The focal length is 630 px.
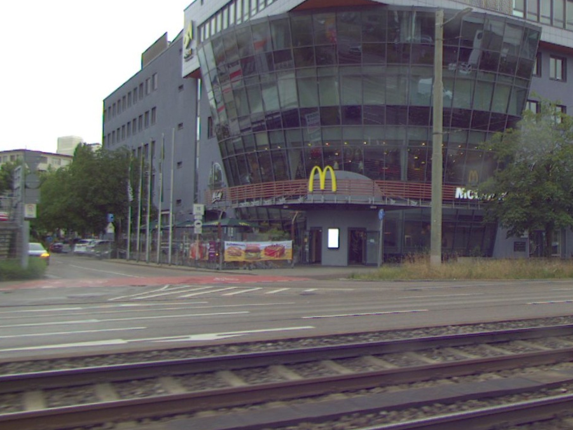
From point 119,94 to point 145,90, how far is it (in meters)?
12.0

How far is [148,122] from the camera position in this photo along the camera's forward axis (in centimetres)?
6986

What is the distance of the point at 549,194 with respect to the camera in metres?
30.4

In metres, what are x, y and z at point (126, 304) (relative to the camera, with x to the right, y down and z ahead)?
(-3.45, 1.89, 14.23)

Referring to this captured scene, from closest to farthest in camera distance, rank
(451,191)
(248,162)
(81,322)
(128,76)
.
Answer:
(81,322) → (451,191) → (248,162) → (128,76)

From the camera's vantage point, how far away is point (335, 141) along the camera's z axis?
41.6 meters

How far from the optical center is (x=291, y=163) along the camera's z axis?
42.9 metres

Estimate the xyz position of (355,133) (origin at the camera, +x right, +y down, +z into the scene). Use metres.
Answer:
(4.50, -5.05, 40.37)

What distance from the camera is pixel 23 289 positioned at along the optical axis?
20218 millimetres

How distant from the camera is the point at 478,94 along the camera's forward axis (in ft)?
131

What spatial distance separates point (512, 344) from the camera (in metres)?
8.10

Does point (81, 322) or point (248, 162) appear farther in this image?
point (248, 162)

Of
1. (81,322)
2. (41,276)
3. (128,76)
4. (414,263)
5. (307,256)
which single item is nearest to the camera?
(81,322)

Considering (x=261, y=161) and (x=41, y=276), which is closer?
(x=41, y=276)

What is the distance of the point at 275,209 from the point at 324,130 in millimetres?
7310

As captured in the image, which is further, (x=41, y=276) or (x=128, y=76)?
(x=128, y=76)

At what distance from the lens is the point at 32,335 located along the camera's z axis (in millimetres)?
9668

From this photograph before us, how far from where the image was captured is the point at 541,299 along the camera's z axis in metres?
14.0

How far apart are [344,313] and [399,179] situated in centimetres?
2541

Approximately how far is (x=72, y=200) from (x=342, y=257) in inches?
1021

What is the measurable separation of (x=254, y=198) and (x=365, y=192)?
6992 mm

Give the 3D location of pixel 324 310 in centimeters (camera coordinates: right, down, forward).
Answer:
(75, 179, 1213)

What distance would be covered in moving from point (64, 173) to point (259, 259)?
2933cm
